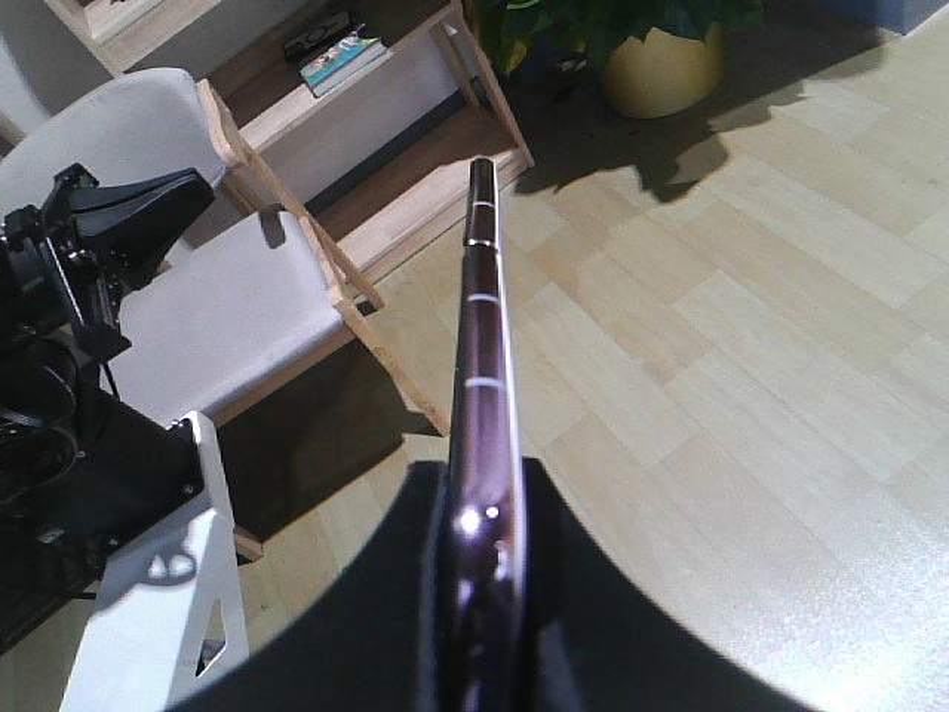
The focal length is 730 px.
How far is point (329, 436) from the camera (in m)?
1.617
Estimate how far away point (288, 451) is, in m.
1.644
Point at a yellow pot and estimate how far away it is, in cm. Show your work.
Pixel: (662, 66)
Endpoints: (601, 77), (722, 69)
Apparent size = √((722 - 601)² + (77 - 69)²) = 121 px
True size ≈ 27.7 cm
Distance from the camera = focal length × true size / apparent size = 730 × 27.7 / 121 = 167.1 cm
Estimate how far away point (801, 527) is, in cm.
111.5
